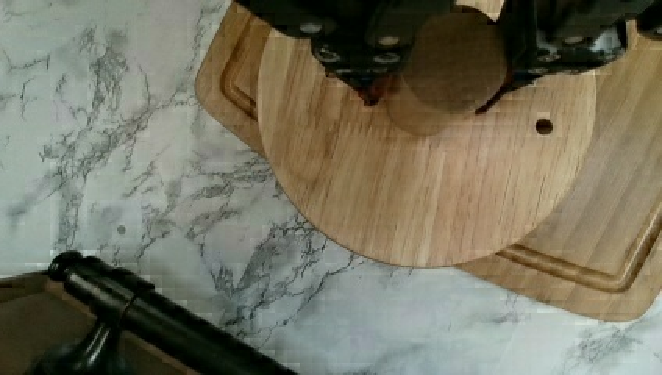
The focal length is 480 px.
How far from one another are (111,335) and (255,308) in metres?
0.10

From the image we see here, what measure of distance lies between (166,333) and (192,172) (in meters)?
0.12

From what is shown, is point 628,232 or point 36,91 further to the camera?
point 36,91

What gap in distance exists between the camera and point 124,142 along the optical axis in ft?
1.09

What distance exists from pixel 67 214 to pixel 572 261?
0.33m

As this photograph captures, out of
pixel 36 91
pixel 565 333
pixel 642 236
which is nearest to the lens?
pixel 642 236

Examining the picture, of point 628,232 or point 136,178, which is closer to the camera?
point 628,232

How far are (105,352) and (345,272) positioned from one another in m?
0.14

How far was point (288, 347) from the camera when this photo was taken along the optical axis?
0.31 meters

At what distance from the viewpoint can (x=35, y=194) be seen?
13.40 inches

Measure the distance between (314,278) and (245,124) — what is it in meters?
0.11

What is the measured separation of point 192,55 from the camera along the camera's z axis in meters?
0.32

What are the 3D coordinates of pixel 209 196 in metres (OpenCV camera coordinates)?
(-0.085, 0.009, 0.319)

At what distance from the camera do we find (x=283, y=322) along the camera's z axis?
12.16 inches

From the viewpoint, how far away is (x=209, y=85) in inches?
11.86

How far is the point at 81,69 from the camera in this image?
33.8cm

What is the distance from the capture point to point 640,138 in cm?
26.8

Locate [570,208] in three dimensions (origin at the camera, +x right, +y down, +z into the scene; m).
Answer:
(0.130, 0.015, 0.271)

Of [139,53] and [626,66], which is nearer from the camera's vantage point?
[626,66]

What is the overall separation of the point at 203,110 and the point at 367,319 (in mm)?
173

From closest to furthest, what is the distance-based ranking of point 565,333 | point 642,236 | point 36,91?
1. point 642,236
2. point 565,333
3. point 36,91

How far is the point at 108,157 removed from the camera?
0.33m

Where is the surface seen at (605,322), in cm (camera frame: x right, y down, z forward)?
(15.5, 8.1, 28.1)
